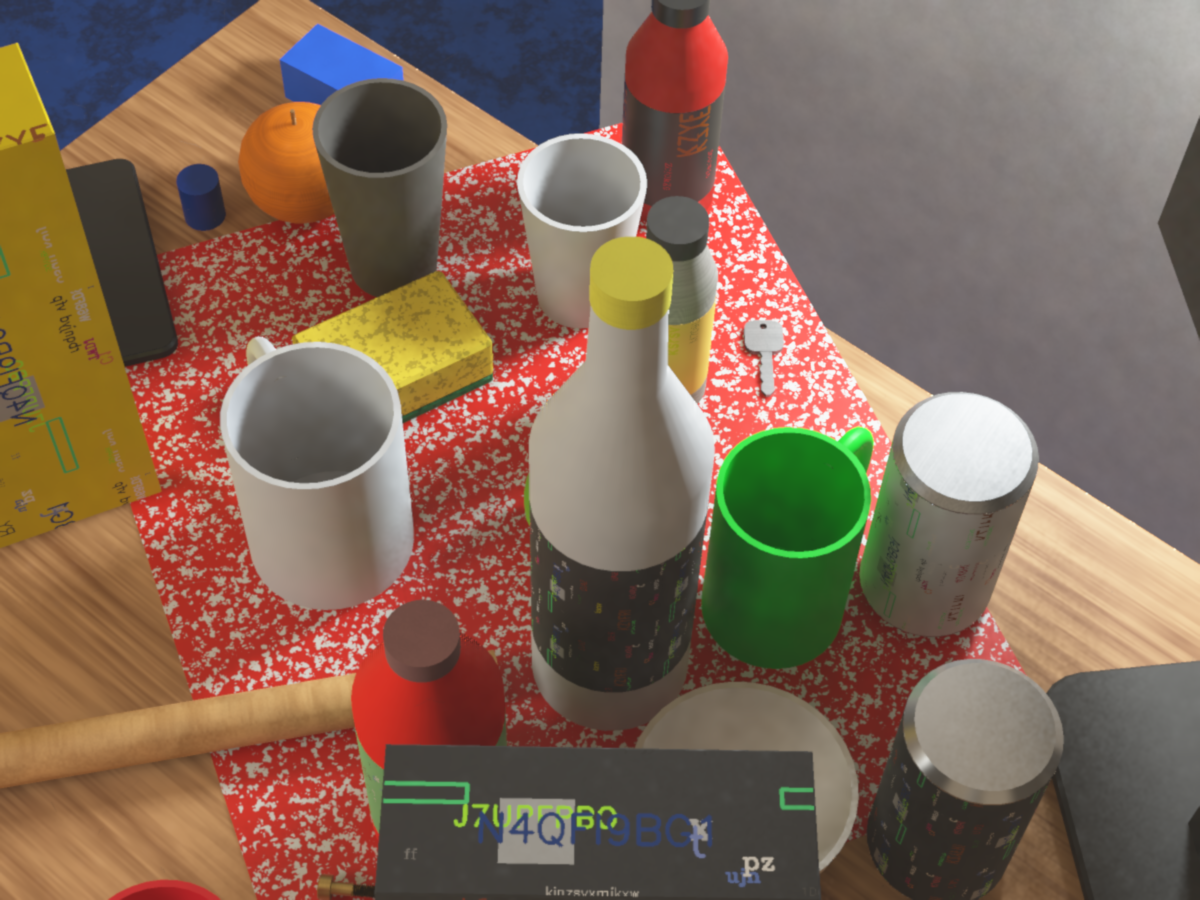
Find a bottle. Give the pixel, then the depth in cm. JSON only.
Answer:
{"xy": [618, 506], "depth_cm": 78.5}

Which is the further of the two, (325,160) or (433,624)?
(325,160)

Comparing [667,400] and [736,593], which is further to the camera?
[736,593]

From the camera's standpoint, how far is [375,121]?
104.5 cm

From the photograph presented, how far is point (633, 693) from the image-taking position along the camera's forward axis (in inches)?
36.02

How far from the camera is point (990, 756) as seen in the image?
80.8 cm

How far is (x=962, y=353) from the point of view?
1590 millimetres

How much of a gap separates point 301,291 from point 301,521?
0.22 meters

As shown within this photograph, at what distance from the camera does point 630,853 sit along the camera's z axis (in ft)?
2.29

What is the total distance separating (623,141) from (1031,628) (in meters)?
0.34

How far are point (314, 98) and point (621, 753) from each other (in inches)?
22.15

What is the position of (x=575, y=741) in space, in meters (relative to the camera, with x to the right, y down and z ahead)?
(-0.012, 0.138, 0.941)

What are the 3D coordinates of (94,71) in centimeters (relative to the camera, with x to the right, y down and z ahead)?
(-52.8, -39.5, 207.3)

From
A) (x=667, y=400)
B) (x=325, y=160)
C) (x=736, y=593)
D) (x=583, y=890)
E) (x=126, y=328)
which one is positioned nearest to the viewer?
(x=583, y=890)

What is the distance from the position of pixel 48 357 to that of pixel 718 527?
313 mm

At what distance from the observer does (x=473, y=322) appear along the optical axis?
1.03 meters

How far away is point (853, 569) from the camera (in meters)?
0.92

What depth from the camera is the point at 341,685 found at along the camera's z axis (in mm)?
927
